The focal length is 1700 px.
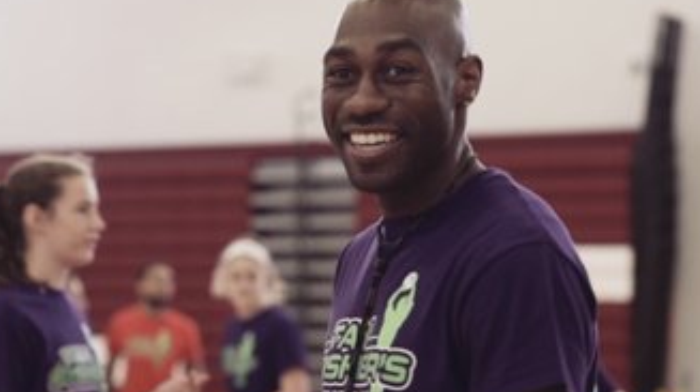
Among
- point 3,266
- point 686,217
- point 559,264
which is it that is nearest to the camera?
point 559,264

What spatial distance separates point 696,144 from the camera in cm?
1373

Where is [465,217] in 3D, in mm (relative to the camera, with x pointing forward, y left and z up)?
(2196, -149, -28)

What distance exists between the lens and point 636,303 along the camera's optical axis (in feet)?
44.7

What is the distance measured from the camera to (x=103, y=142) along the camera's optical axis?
15816 mm

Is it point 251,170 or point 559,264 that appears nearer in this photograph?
point 559,264

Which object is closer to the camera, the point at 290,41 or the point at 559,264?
the point at 559,264

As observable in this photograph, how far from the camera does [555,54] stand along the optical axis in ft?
45.8

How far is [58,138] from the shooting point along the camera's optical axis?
15969mm

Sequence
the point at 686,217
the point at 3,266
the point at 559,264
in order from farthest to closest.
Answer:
the point at 686,217
the point at 3,266
the point at 559,264

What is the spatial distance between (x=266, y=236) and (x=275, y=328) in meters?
7.44

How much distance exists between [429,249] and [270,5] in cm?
1290

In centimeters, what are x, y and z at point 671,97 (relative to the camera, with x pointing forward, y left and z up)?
(1361, -254, 78)

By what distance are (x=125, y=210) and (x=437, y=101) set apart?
44.5 ft

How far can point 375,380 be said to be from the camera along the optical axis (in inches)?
87.4

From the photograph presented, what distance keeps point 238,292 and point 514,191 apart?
5.64m

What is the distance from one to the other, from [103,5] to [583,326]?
1396 centimetres

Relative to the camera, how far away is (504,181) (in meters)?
2.24

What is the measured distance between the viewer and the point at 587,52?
13882mm

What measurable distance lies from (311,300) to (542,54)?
9.56ft

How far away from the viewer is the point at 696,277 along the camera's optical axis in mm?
13698

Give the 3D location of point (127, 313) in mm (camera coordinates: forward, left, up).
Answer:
(10088, 1328, -702)
